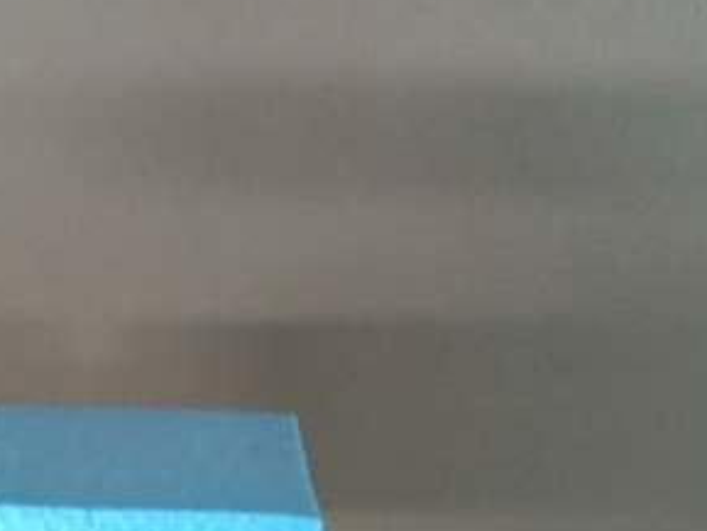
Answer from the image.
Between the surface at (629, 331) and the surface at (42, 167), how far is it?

0.180 m.

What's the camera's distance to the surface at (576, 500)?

0.315 m.

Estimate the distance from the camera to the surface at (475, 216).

0.282 m.

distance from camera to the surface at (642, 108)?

0.281 m.

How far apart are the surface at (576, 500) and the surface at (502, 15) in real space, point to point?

0.153 m.

